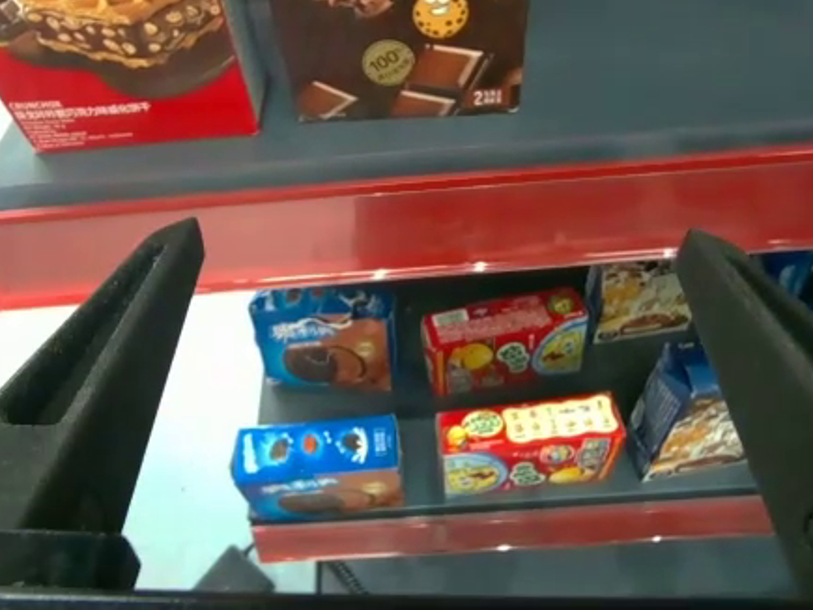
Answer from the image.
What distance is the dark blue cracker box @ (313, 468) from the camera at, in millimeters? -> 464
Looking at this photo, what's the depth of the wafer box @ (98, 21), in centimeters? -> 20.1
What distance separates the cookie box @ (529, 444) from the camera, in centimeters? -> 47.0
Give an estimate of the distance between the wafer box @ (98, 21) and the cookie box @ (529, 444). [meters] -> 0.398
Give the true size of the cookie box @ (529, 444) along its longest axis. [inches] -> 5.6
